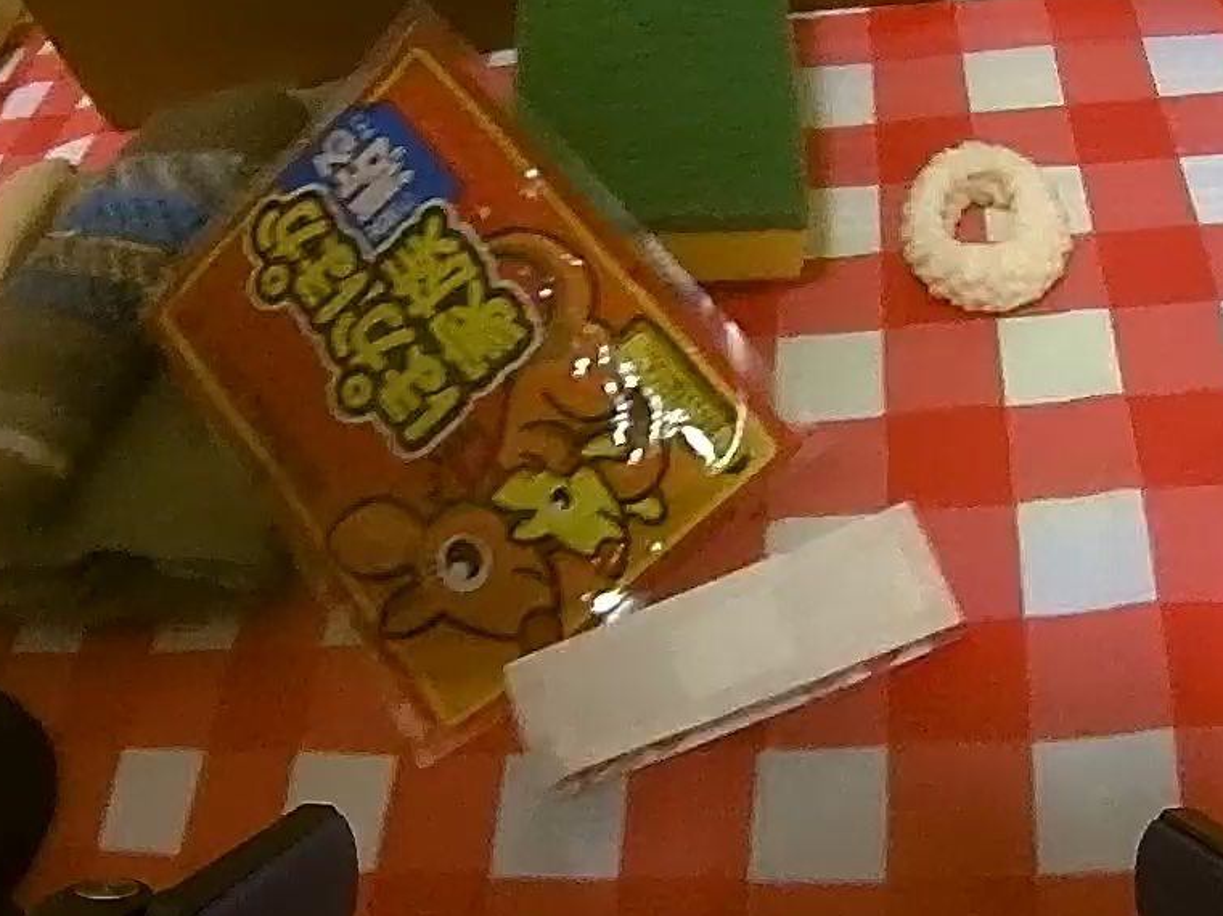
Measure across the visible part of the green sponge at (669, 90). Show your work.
True size ≈ 6.8 cm
Endpoints: (518, 96), (796, 86)
Size in pixels = √((796 - 518)² + (96 - 86)²) = 278 px
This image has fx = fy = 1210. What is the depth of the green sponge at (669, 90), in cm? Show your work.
Depth = focal length · true size / size in pixels = 1210 · 6.8 / 278 = 29.6 cm
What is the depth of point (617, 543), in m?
0.258
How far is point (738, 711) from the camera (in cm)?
22.8
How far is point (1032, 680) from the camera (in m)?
0.233
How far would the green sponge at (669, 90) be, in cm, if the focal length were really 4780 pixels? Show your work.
Depth = focal length · true size / size in pixels = 4780 · 6.8 / 278 = 116.9 cm
